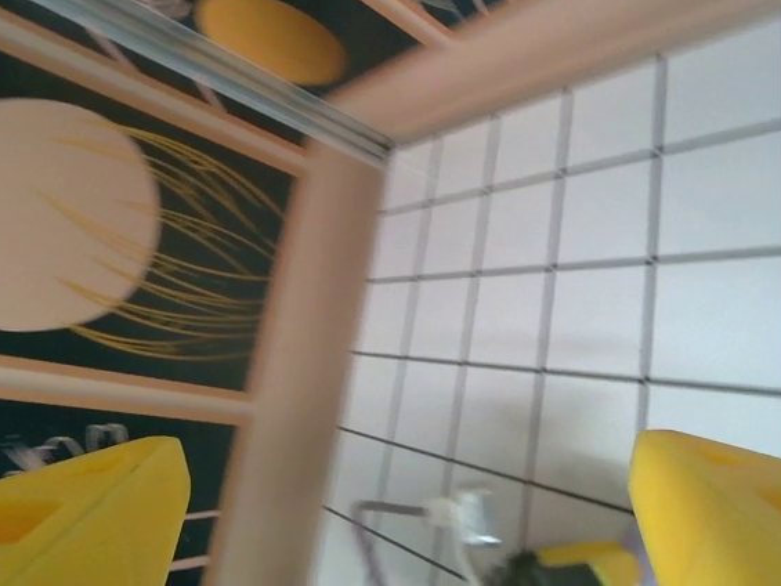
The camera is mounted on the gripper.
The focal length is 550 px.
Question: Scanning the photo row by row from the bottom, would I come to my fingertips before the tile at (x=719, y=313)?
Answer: Yes.

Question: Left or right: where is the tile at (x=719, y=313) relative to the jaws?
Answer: That's right.

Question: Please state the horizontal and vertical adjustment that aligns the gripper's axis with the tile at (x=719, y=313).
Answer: It's 240 millimetres right and 144 millimetres down.

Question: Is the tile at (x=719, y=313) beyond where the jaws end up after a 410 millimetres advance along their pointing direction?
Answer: no

